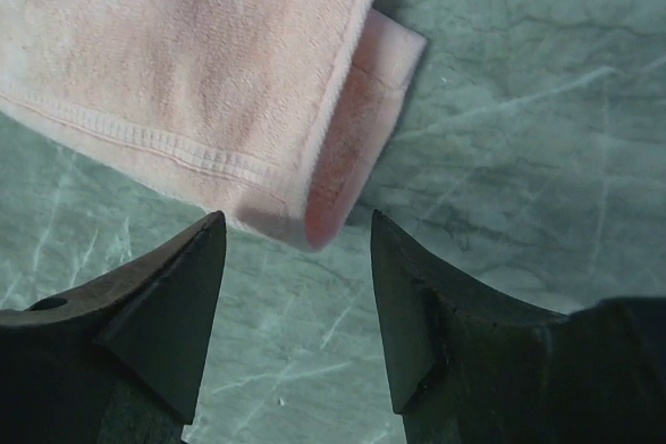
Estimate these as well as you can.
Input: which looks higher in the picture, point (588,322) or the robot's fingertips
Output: The robot's fingertips.
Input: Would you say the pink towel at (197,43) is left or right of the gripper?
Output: Left.
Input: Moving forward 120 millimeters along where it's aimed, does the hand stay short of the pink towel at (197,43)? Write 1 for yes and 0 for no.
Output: 0
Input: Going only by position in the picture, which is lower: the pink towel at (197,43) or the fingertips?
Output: The fingertips.
